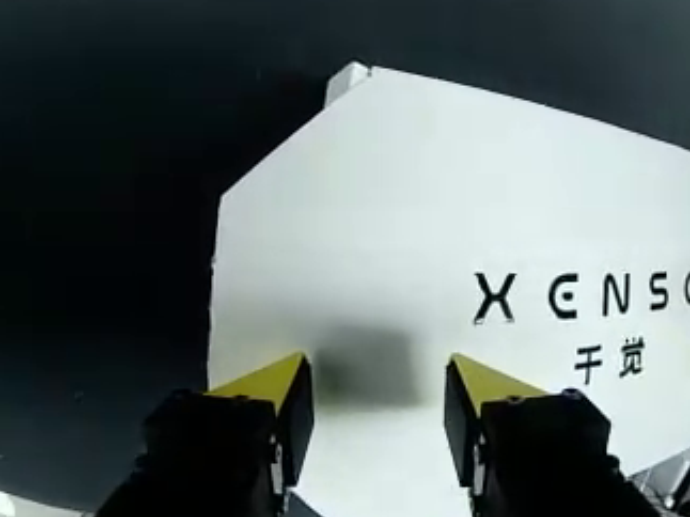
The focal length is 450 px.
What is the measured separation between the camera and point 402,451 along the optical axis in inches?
4.84

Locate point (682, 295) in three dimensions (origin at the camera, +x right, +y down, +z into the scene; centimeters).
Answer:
(14.7, 2.2, 15.8)

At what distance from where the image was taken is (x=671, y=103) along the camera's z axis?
0.637 feet

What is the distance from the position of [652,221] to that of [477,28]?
0.355 feet

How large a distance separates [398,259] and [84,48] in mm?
134

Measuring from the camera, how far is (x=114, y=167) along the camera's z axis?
0.14 metres

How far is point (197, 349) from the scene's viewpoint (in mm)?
167

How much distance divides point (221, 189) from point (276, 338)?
67 mm

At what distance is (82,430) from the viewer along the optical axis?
6.46 inches

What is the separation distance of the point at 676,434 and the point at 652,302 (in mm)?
73

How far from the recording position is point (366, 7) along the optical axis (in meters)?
0.15

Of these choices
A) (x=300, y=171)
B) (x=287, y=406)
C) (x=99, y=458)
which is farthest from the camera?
(x=99, y=458)

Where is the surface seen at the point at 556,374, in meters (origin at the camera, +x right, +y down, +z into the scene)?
(0.071, 0.042, 0.140)

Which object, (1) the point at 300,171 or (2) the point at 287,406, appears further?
(1) the point at 300,171

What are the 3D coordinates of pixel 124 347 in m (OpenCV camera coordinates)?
(-0.086, 0.037, 0.161)

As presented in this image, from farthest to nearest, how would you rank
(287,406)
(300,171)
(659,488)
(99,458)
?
(659,488) → (99,458) → (300,171) → (287,406)

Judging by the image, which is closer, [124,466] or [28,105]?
[28,105]

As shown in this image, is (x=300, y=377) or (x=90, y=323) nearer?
(x=300, y=377)

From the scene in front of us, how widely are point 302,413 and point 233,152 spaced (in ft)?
0.31

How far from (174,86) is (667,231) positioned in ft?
0.67

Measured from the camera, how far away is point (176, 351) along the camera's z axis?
0.17 meters

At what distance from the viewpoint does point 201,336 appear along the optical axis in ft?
0.55

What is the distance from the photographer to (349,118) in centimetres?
11.9
